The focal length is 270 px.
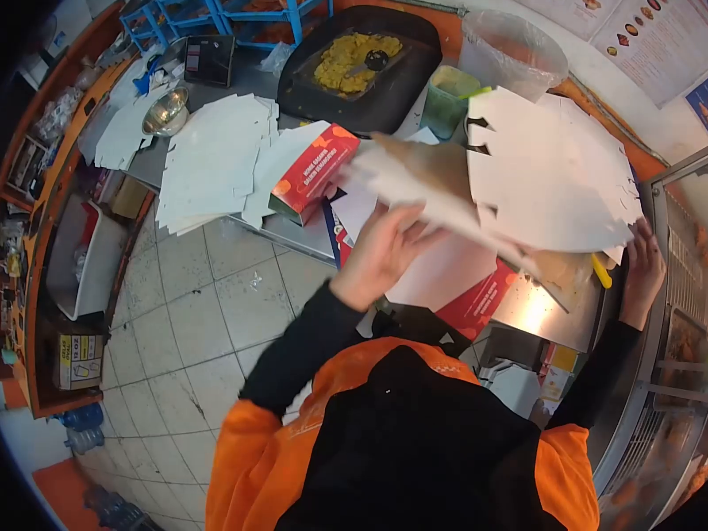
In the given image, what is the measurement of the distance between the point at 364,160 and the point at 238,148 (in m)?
0.339

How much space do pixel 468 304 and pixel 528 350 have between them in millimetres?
945

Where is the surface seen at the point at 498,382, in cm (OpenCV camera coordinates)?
(60.3, 50.1, 96.1)

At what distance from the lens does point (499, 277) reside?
1.629ft

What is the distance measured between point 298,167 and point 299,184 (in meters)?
0.029

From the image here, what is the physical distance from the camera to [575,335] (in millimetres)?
472

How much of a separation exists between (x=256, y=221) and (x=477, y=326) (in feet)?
1.610

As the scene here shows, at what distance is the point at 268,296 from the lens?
53.27 inches

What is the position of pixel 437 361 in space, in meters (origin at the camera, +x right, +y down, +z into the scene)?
(0.109, 0.128, 0.334)

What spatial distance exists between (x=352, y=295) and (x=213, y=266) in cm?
134.5

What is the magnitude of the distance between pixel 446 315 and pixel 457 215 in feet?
0.803

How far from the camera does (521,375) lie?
0.947 metres

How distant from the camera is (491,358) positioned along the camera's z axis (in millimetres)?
1104

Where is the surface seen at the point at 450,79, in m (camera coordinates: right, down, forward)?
(0.194, -0.403, 0.457)

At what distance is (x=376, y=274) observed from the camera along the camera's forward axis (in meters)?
0.275

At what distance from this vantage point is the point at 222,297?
1336 mm

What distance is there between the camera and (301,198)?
42.7cm

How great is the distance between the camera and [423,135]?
1.782 feet
